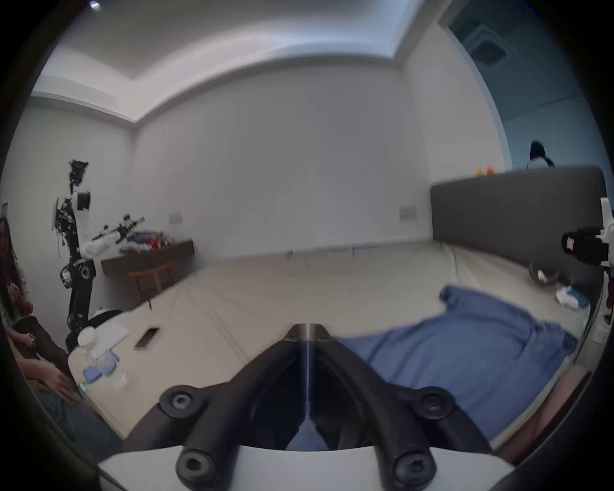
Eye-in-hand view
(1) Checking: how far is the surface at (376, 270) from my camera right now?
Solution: 85.1 cm.
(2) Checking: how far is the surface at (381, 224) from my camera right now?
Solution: 142.4 cm.
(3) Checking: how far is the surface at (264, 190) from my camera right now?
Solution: 142.5 cm.
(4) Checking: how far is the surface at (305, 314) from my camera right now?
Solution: 55.5 cm.
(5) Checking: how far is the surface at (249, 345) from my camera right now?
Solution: 41.7 cm.
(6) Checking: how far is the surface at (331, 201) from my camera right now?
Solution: 141.6 cm.
